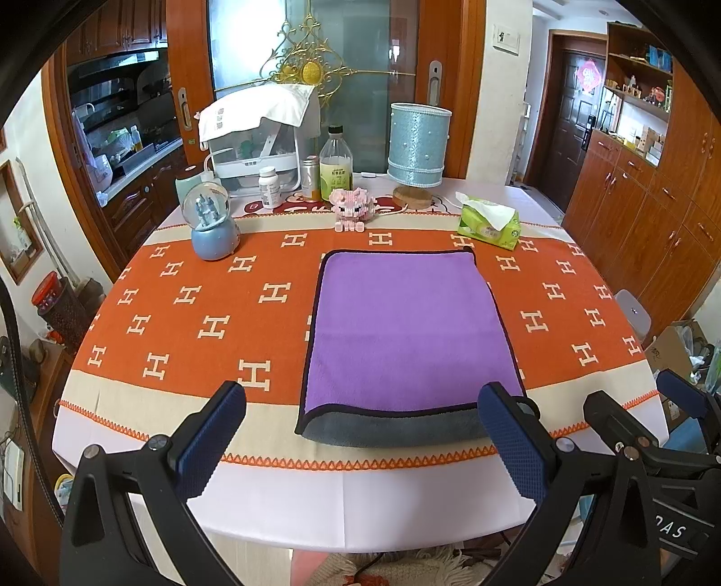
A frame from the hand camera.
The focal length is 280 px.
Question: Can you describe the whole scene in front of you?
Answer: I'm facing a table in a home, with a patterned tablecloth and a dark-edged cloth spread out on it. Several items, including bottles, a small pink figure and a tissue pack, stand along the far side. Behind the table are wooden sliding doors with glass panels, a kitchen to the left and wooden cabinets to the right.

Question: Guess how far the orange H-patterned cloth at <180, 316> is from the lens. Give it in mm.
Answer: 408

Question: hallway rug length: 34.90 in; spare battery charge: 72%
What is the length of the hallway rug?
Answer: The hallway rug is 34.90 in long.

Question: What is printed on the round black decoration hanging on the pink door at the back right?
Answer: The door is dark; the decoration is pink.

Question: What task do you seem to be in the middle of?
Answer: I seem to be handling or folding a cloth that is laid out on the table.

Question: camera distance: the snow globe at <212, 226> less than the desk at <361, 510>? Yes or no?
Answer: No.

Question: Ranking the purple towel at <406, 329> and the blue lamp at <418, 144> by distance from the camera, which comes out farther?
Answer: blue lamp

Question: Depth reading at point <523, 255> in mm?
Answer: 529

